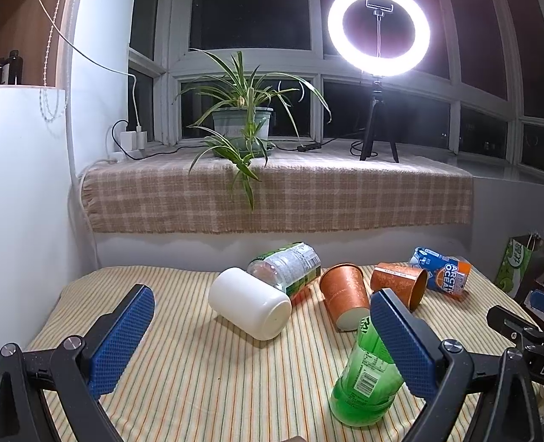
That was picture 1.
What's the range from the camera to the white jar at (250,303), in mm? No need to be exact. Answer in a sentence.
Measured from the camera, the white jar at (250,303) is 306mm away.

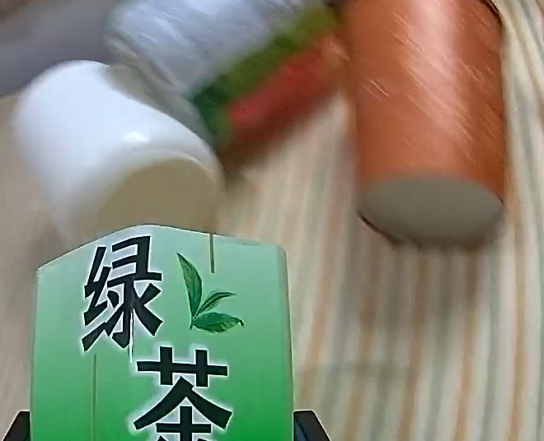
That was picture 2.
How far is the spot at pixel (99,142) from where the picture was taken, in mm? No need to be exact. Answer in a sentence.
Measured from the camera, the spot at pixel (99,142) is 178mm away.

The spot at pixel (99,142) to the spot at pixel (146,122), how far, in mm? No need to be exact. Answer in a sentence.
Between the spot at pixel (99,142) and the spot at pixel (146,122), the distance is 20mm.

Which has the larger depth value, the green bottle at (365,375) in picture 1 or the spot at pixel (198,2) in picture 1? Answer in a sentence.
Looking at the green bottle at (365,375) in picture 1 and the spot at pixel (198,2) in picture 1, the one further back is the spot at pixel (198,2) in picture 1.

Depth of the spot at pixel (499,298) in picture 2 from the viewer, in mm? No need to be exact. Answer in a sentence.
The z-distance from the camera to the spot at pixel (499,298) in picture 2 is 162mm.

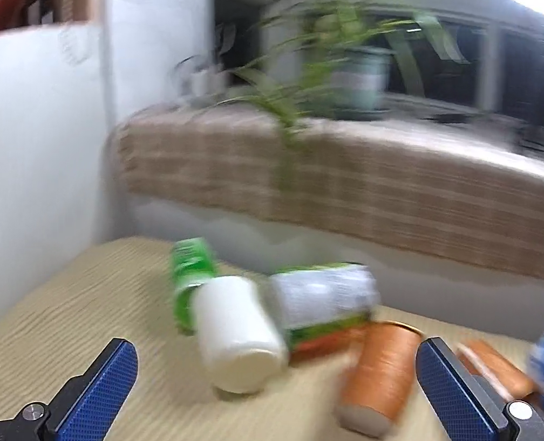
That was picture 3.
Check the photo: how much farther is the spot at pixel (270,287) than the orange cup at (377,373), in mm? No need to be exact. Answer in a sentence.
From the camera, the spot at pixel (270,287) is more distant than the orange cup at (377,373) by 78mm.

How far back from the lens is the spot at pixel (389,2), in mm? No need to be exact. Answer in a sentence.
The distance between the lens and the spot at pixel (389,2) is 847mm.

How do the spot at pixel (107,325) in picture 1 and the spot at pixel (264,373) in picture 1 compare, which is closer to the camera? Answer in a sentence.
Of the spot at pixel (107,325) in picture 1 and the spot at pixel (264,373) in picture 1, the one in front from the camera's view is the spot at pixel (107,325) in picture 1.

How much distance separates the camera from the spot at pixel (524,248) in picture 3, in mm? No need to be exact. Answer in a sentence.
The spot at pixel (524,248) in picture 3 lies at roughly 311mm from the camera.

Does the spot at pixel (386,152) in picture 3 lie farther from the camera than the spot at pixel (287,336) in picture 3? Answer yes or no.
yes

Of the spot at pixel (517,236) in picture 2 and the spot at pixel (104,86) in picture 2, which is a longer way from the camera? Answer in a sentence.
When the spot at pixel (517,236) in picture 2 and the spot at pixel (104,86) in picture 2 are compared by camera distance, the farther is the spot at pixel (104,86) in picture 2.

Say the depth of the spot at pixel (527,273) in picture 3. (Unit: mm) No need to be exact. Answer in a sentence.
The spot at pixel (527,273) in picture 3 sits 318mm from the camera.

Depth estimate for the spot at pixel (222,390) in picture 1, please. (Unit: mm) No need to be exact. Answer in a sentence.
The spot at pixel (222,390) in picture 1 has a depth from the camera of 244mm.

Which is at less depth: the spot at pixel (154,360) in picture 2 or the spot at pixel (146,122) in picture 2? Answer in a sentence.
Of the spot at pixel (146,122) in picture 2 and the spot at pixel (154,360) in picture 2, the one nearer the lens is the spot at pixel (154,360) in picture 2.

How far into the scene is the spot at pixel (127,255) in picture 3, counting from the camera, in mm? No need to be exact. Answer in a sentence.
The camera's distance to the spot at pixel (127,255) in picture 3 comes out to 491mm.

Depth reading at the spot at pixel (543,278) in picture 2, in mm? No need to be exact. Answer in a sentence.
The camera sees the spot at pixel (543,278) in picture 2 at a depth of 160mm.

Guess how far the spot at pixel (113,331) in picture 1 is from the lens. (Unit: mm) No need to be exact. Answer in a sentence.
The distance from the camera to the spot at pixel (113,331) in picture 1 is 71mm.

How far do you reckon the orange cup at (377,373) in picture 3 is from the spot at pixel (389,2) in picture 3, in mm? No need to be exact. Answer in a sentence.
Taking depth into account, the orange cup at (377,373) in picture 3 and the spot at pixel (389,2) in picture 3 are 1070mm apart.

